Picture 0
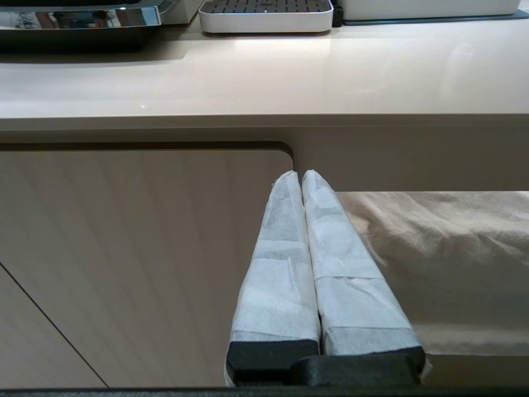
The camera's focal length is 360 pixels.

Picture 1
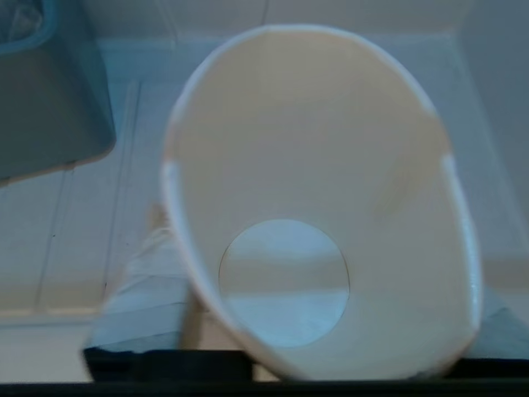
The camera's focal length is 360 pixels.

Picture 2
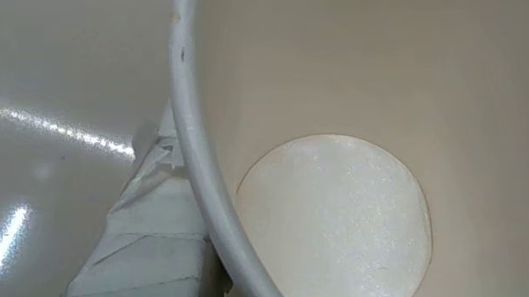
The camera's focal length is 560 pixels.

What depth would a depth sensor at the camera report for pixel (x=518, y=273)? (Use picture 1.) About 0.362m.
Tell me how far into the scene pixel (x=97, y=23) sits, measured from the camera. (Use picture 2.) Estimated at 0.193m.
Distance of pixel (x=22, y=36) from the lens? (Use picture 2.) I'd say 0.193m.
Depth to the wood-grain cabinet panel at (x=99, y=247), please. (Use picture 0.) Roughly 0.468m from the viewpoint.
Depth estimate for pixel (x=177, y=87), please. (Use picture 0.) Maybe 0.388m.
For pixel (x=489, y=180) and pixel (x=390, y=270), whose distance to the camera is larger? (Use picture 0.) Looks like pixel (x=390, y=270).
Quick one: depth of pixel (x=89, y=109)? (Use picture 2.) Close to 0.181m.
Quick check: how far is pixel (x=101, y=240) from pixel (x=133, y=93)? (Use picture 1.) Roughly 0.179m in a straight line.
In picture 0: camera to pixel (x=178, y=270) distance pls Close to 0.495m.
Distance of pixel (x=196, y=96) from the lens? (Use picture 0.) About 0.371m from the camera.
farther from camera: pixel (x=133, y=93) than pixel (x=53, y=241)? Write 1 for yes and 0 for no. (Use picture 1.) 1
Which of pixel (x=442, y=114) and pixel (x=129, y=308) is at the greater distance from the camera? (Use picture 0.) It's pixel (x=129, y=308).
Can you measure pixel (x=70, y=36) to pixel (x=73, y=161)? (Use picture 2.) Approximately 0.045m.
